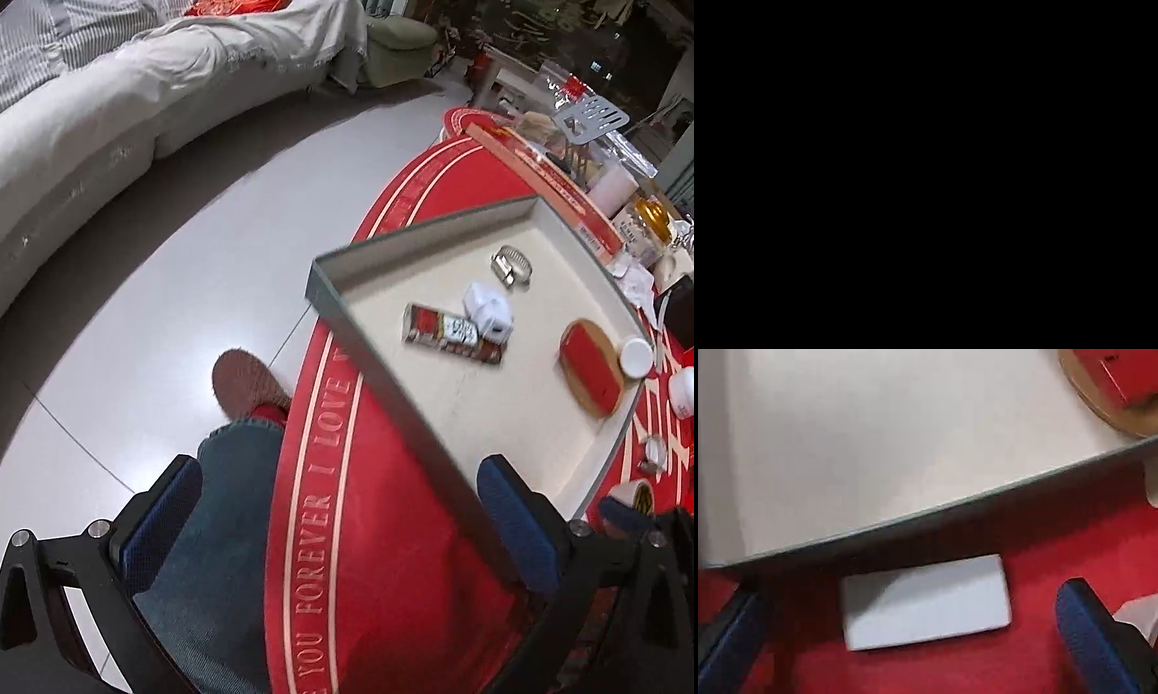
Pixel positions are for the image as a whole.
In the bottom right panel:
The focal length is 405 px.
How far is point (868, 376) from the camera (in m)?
0.153
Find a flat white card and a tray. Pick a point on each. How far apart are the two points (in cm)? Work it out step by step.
Flat white card: at (926, 601), depth ≈ 11.7 cm
Tray: at (701, 390), depth ≈ 12.5 cm
Gap in the image plane ≈ 10.3 cm
Depth gap = 12.5 - 11.7 = 0.8 cm
Straight-line distance = √(gap in the image plane² + depth gap²) = √(10.3² + 0.8²) = 10.3 cm
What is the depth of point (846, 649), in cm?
11.9
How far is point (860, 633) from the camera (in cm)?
11.3
